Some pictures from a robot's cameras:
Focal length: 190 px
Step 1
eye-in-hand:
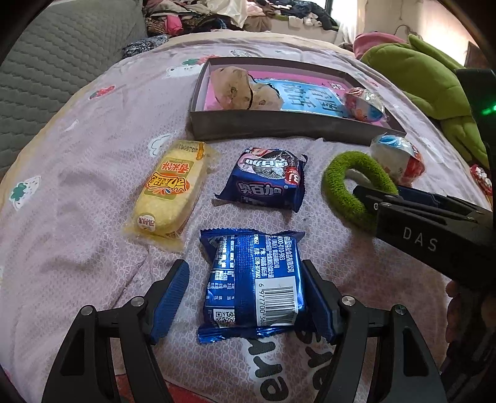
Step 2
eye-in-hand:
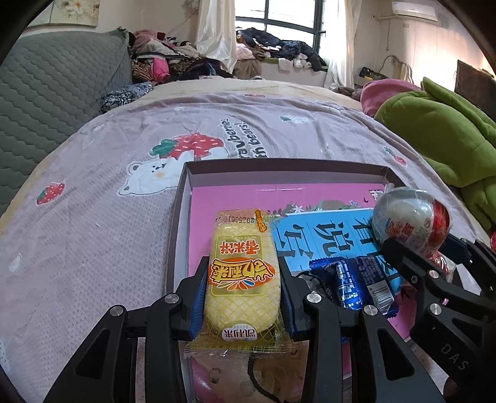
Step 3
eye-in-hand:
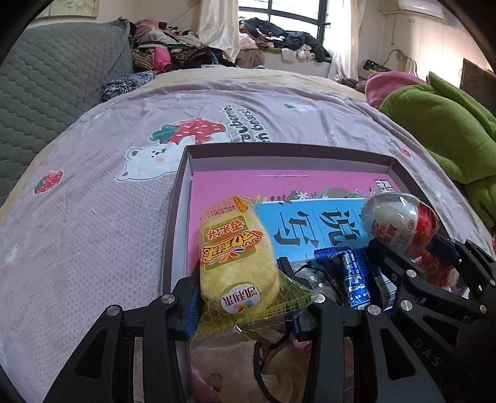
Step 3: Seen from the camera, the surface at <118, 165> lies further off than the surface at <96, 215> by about 0.053 meters.
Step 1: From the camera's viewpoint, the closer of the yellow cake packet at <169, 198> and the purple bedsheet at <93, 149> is the yellow cake packet.
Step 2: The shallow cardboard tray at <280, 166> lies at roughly 0.221 meters from the camera.
